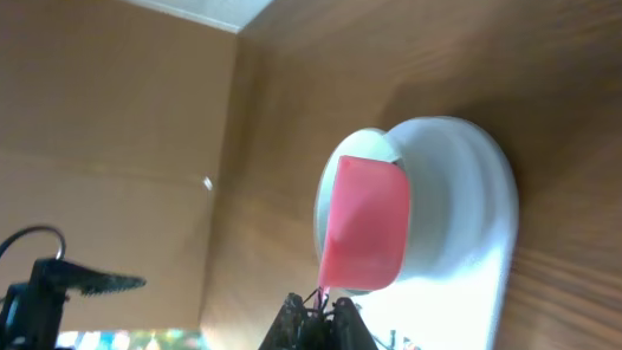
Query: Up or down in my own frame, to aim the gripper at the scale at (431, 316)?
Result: down
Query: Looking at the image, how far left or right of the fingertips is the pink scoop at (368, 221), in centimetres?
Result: 1.1 centimetres to the right
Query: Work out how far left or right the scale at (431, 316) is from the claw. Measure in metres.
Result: 0.077 metres to the right
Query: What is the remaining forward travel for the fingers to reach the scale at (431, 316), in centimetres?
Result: 14.6 centimetres
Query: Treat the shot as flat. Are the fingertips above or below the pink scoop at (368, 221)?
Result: below
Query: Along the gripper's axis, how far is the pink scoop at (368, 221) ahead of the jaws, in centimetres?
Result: 1.9 centimetres
